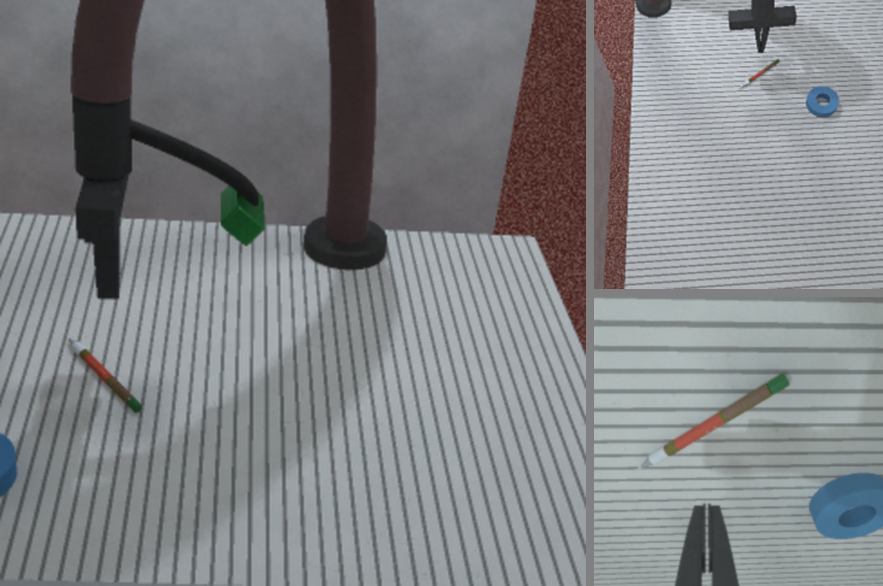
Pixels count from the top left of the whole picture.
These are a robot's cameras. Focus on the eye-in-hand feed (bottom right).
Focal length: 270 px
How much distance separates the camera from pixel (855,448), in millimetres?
approximately 223 millimetres
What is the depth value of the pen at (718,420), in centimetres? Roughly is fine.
approximately 18 centimetres
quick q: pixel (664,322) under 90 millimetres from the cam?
no
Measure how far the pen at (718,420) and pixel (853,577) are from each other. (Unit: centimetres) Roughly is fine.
approximately 32 centimetres
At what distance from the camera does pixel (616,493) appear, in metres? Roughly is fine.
approximately 0.22 metres
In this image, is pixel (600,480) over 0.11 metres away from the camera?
yes
